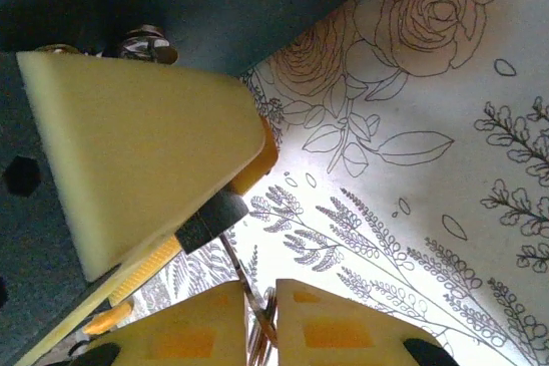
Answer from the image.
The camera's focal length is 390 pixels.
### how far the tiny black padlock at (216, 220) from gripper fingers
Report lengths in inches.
1.0

